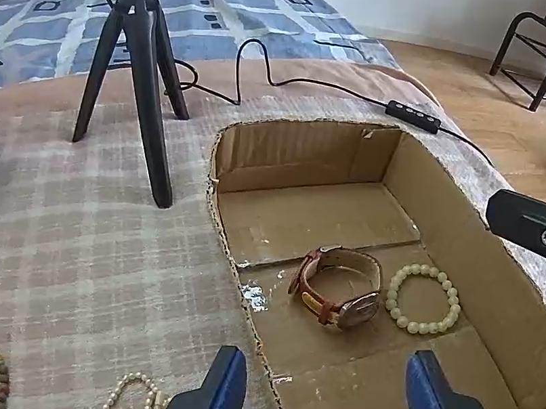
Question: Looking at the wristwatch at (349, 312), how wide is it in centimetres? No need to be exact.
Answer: 6 centimeters

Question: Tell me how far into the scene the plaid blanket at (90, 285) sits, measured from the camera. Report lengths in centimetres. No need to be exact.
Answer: 25 centimeters

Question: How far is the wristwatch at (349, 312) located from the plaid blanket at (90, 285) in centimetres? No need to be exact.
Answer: 17 centimeters

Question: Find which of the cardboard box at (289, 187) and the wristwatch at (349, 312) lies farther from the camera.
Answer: the cardboard box

